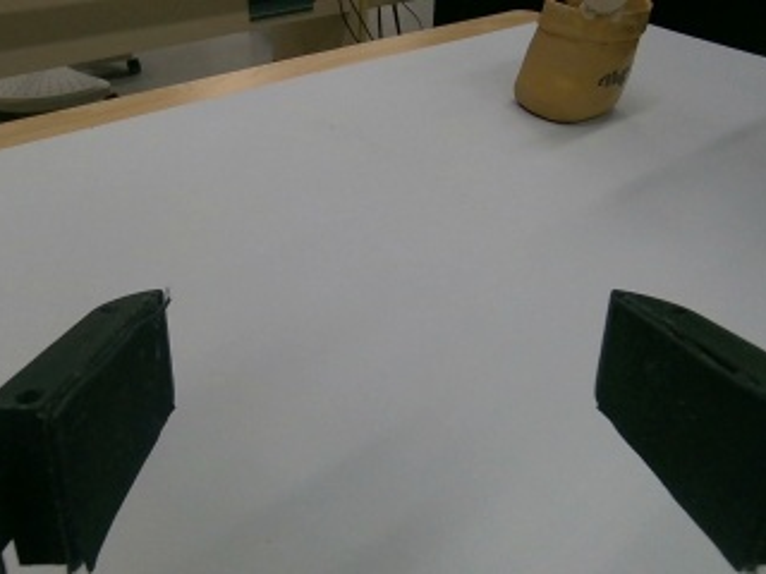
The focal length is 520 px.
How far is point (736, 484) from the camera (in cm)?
7.0
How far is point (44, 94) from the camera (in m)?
1.62
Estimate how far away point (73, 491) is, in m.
0.07
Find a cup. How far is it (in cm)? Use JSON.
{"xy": [580, 63], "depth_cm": 36.7}
